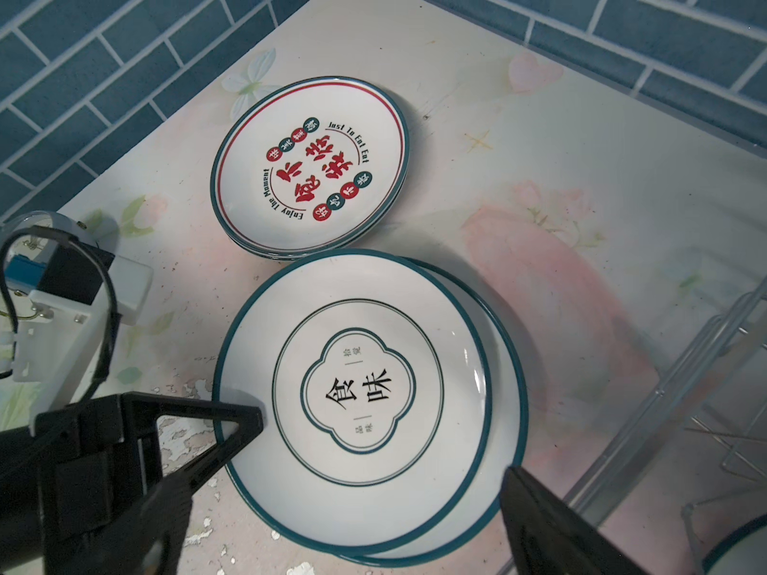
In terms of the image's left and right, which way does the dish rack at (707, 364) go to reach the top plate at (308, 172)? Answer: left
If someone dragged the top plate at (308, 172) to the dish rack at (707, 364), would that drag bring the object closer to the camera or farther from it? Answer: closer
Is the dish rack at (707, 364) located up or down from the top plate at (308, 172), as seen in the picture? Answer: down
